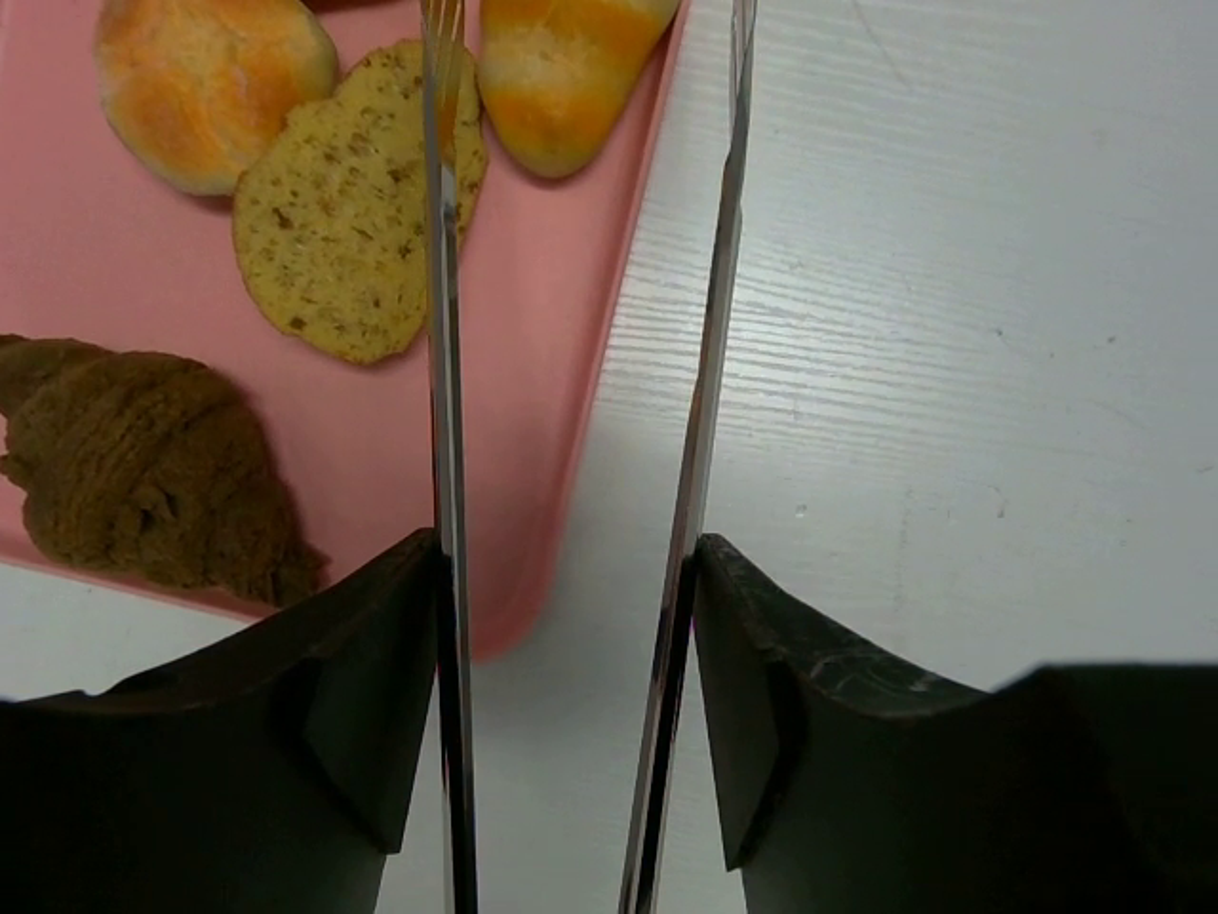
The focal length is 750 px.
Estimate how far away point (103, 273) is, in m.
0.25
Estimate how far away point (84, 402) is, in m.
0.21
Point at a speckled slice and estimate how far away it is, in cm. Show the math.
Position in the image: (353, 210)
Edge pixels: (235, 202), (425, 202)
Apparent size = 425 - 235 = 190 px
Actual size ~ 5.3 cm
Distance = focal length * actual size / apparent size = 750 * 5.3 / 190 = 20.9 cm
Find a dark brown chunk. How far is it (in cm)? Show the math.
Position in the image: (151, 467)
Edge pixels: (144, 579), (177, 356)
Apparent size = sqrt((177 - 144)**2 + (579 - 356)**2) = 225 px
Actual size ~ 6.7 cm
Distance = focal length * actual size / apparent size = 750 * 6.7 / 225 = 22.3 cm
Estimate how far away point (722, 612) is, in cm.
10.6
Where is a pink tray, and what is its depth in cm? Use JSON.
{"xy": [115, 286], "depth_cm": 24.6}
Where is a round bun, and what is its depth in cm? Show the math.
Position in the image: (210, 77)
Edge pixels: (103, 98), (322, 98)
Apparent size = 322 - 103 = 219 px
Actual size ~ 6.1 cm
Distance = focal length * actual size / apparent size = 750 * 6.1 / 219 = 20.9 cm
